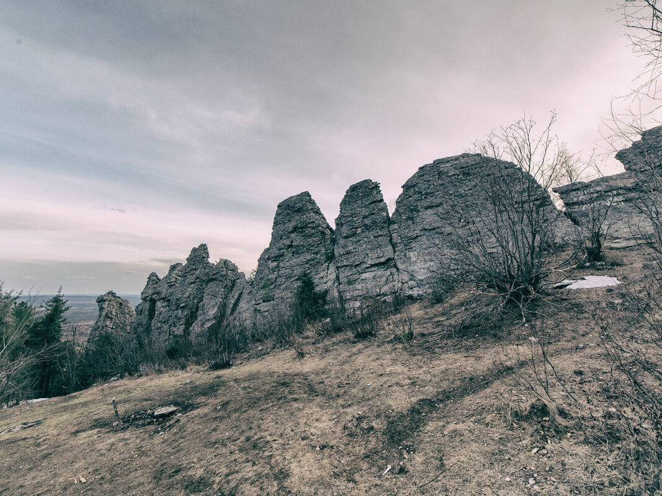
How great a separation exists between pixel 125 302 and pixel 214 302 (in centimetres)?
1207

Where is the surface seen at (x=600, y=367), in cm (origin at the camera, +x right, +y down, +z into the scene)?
(301, 133, 306)

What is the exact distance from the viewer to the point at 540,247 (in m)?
5.64

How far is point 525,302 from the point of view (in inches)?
226

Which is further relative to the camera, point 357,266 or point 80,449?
point 357,266

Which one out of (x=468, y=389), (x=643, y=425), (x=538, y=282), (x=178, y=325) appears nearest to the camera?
(x=643, y=425)

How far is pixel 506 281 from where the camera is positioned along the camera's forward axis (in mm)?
5760

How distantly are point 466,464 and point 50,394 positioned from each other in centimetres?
2356

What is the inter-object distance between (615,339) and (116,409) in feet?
24.0

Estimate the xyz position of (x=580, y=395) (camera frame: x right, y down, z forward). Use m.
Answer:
(2.37, 1.41, 2.61)

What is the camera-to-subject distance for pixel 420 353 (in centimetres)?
505

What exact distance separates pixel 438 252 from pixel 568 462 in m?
10.2

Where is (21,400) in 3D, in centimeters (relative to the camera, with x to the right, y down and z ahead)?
(-799, 395, 716)

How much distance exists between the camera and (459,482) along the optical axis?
199cm

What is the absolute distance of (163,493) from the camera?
2359mm

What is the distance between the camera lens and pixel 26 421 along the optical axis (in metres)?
5.05

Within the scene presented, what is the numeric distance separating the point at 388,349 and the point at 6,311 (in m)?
16.3

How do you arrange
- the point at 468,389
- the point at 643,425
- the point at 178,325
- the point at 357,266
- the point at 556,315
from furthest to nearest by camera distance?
the point at 178,325
the point at 357,266
the point at 556,315
the point at 468,389
the point at 643,425

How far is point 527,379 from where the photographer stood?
3.10m

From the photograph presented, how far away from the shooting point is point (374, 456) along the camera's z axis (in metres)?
2.50

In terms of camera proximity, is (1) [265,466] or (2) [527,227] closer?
(1) [265,466]

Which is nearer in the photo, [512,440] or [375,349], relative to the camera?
[512,440]

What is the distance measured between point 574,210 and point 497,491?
41.2 feet
